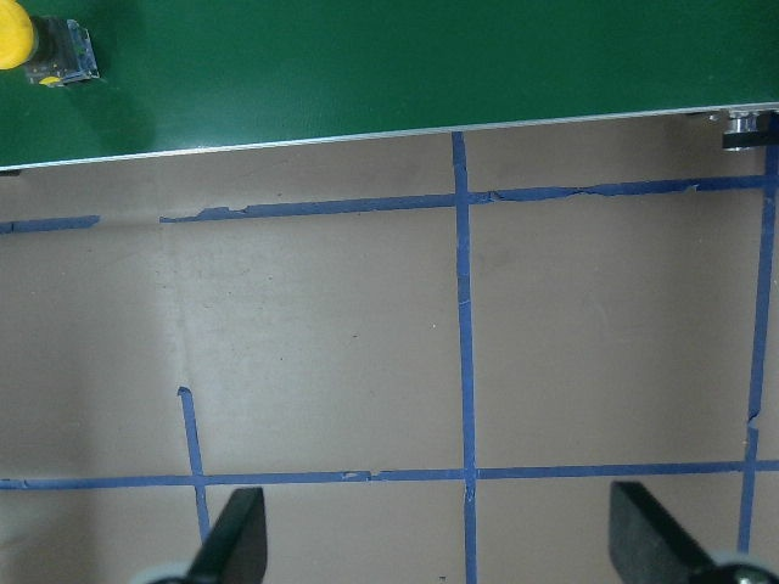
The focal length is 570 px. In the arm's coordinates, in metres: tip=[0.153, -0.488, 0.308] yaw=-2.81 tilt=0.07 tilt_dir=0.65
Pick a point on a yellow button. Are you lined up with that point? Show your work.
Yellow button: at (17, 35)
Where the gripper would land: (431, 311)
Error right in the image ≈ -0.236 m
Error up in the image ≈ 0.186 m
Image right, in the arm's axes = (cos(yaw), sin(yaw)) = (cos(-2.81), sin(-2.81)) = (-0.946, -0.326)
Image up, in the arm's axes = (-sin(yaw), cos(yaw)) = (0.326, -0.946)
Move = error right × image right + error up × image up = -0.236 × (-0.946, -0.326) + 0.186 × (0.326, -0.946) = (0.284, -0.099) m
Target = tip + move = (0.153, -0.488) + (0.284, -0.099) = (0.437, -0.587) m
Length of the move = √(0.284² + (-0.099)²) = 0.301 m
Lined up (within 0.02 m)? 0.301 ≥ 0.02, so no
